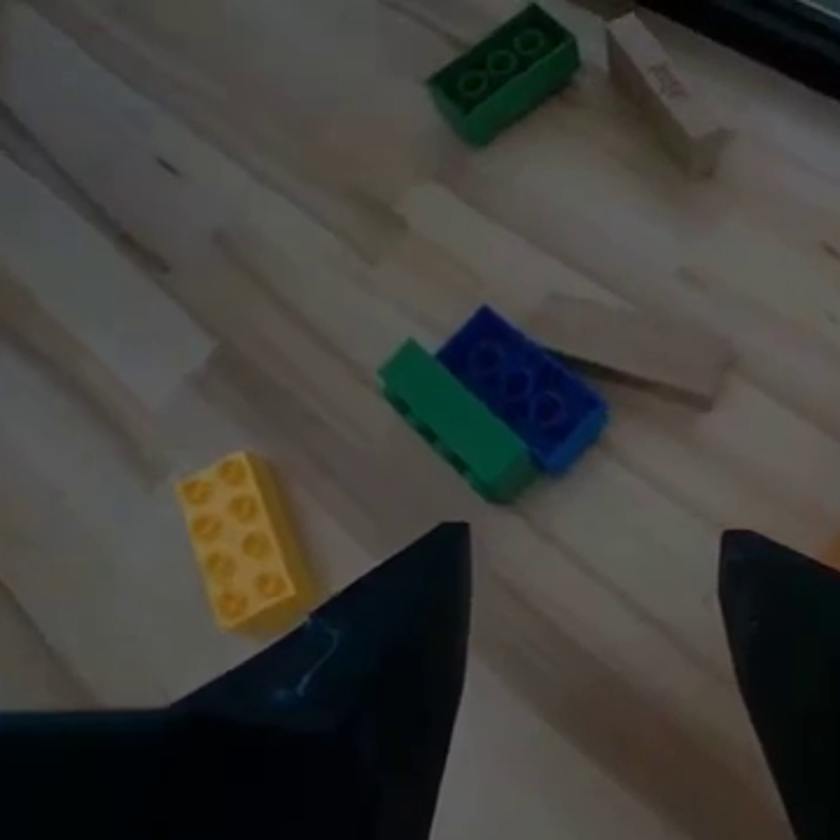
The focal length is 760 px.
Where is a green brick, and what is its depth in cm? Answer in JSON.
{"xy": [439, 407], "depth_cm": 27.6}
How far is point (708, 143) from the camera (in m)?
0.310
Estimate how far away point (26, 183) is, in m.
0.392
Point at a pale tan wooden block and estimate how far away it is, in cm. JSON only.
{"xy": [642, 68], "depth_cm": 31.9}
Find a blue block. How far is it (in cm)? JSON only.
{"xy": [528, 386], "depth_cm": 28.3}
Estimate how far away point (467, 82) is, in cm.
33.9
